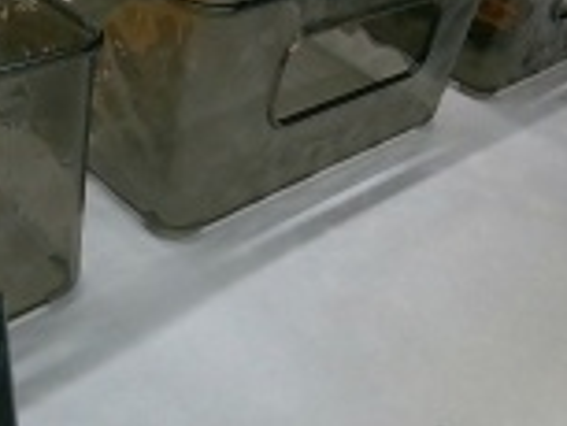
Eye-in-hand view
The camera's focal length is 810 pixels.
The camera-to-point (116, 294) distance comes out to 227 millimetres.
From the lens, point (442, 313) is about 251 millimetres away.
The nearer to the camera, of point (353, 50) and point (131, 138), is point (131, 138).
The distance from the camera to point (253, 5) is 212 millimetres.
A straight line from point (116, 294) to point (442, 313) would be 100 millimetres long.
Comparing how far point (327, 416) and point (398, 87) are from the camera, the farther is point (398, 87).
